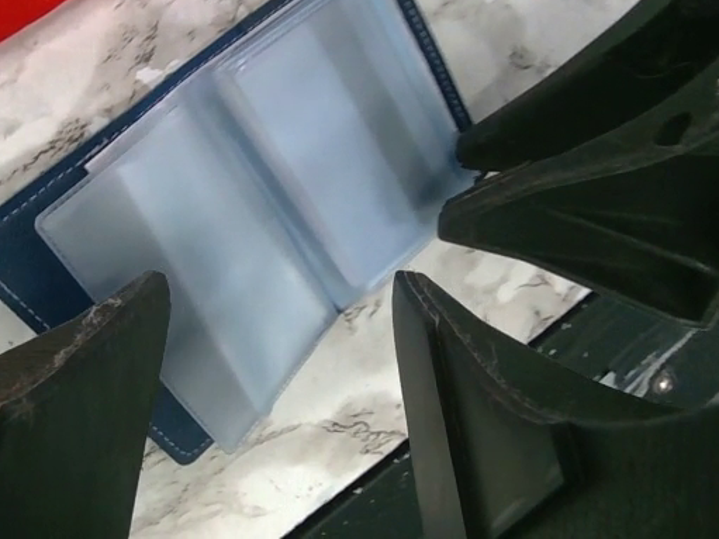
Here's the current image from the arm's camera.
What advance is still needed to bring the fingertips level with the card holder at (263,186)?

Close to 4.5 centimeters.

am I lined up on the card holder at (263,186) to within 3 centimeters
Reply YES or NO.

YES.

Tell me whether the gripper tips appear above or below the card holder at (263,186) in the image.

The gripper tips appear below the card holder at (263,186) in the image.

